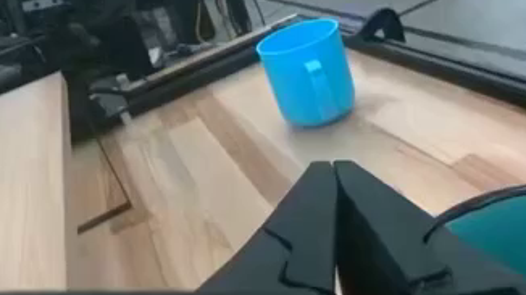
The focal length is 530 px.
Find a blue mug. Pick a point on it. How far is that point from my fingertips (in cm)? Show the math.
Where the fingertips would meet: pixel (329, 178), depth ≈ 10.9 cm
Blue mug: pixel (300, 52), depth ≈ 48.8 cm
Forward = object depth - fingertip depth = 48.8 - 10.9 = 37.9 cm
Right of the fingertips ≈ 1.0 cm
Down from the fingertips ≈ -5.3 cm
Total distance = sqrt(forward^2 + right^2 + down^2) = sqrt(37.9^2 + 1.0^2 + (-5.3)^2) = 38.3 cm
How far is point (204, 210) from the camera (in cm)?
45.9
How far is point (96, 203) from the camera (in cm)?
53.3
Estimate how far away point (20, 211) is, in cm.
22.7
